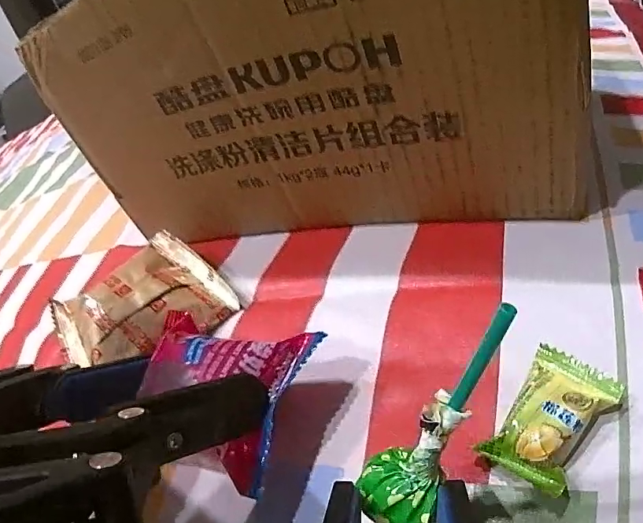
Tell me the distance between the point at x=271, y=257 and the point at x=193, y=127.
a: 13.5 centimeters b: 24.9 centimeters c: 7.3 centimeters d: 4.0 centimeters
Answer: c
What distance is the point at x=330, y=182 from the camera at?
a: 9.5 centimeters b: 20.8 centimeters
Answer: b
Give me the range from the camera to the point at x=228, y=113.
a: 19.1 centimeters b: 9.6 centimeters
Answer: a
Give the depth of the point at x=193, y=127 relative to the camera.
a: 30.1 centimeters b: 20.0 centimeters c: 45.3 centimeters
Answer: b
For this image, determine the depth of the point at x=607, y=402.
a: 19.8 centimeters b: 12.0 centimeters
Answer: b
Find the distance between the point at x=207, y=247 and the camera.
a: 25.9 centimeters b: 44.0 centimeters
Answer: a
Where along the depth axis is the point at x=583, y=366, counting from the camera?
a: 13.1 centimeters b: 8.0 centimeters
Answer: a
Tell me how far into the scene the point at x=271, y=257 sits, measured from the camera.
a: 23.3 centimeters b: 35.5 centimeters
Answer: a
